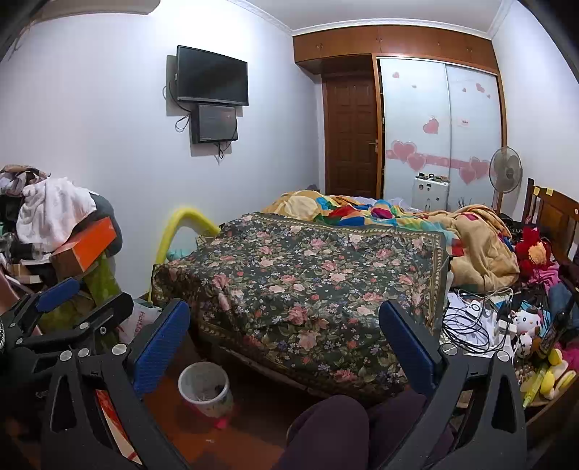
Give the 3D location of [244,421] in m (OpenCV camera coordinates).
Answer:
(-0.144, 0.676, 0.618)

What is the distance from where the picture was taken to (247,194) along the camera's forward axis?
1.962 meters

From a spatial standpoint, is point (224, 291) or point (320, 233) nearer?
point (224, 291)

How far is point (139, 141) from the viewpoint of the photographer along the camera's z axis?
1.020 meters

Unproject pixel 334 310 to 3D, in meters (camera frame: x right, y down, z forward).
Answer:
(0.132, 0.183, 0.548)

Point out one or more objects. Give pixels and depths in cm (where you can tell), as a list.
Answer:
- small pink scrap (222, 422): 60.3 cm
- fan (505, 170)

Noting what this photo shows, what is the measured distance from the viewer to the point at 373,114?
2457 mm

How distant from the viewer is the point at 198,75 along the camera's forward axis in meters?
1.122

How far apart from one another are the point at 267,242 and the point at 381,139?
1917 mm

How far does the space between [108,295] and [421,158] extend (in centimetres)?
269.1

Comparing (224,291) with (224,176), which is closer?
(224,291)

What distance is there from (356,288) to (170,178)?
1270 mm

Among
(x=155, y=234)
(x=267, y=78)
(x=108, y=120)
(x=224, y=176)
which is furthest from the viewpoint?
(x=267, y=78)

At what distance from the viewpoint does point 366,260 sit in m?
0.774

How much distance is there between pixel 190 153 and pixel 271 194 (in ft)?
3.535

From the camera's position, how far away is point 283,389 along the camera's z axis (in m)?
0.755

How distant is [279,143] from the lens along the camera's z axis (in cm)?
223.8

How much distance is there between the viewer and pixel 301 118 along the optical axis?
8.255 feet
